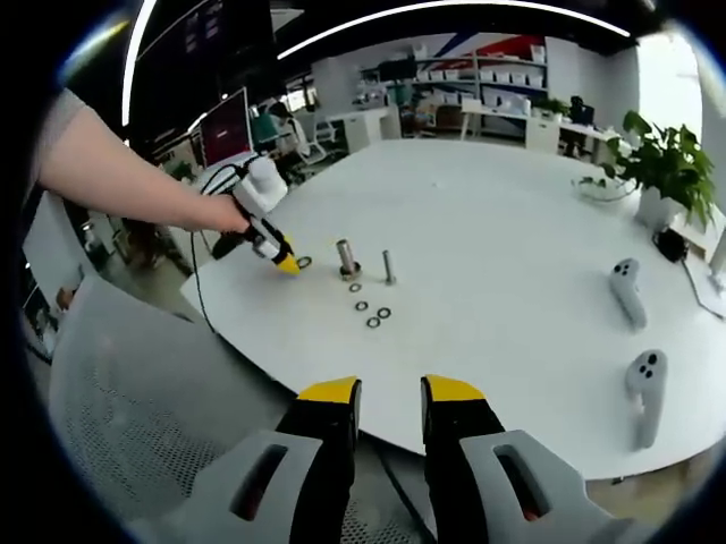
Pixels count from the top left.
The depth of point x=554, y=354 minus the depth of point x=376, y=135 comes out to -3010 millimeters.
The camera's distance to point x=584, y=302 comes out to 266 millimeters.
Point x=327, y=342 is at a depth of 305 millimeters.
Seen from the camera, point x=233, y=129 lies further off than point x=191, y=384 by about 331 millimeters.
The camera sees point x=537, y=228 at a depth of 410 millimeters.
